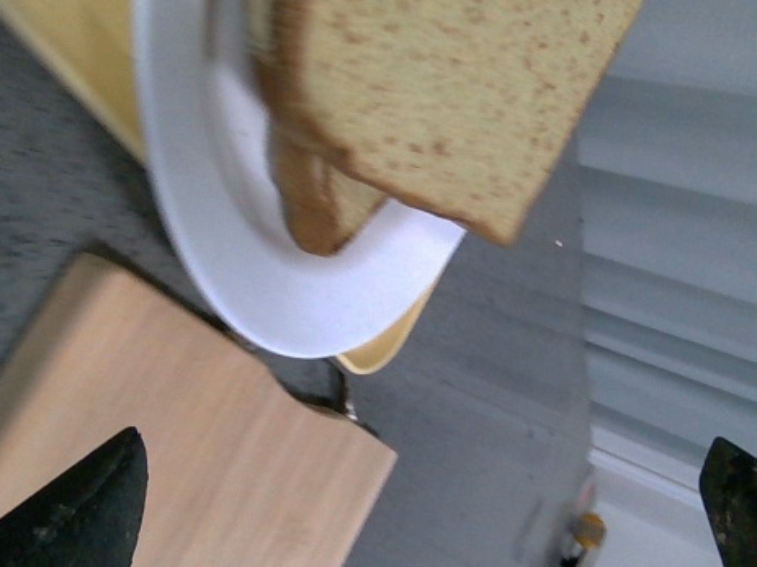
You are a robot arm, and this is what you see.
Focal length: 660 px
Laterally, the plate seen at (190, 182) lies away from the gripper tips by 48 mm left.
Measured along the approach axis, the fingertips are short of the plate seen at (190, 182) by 65 mm.
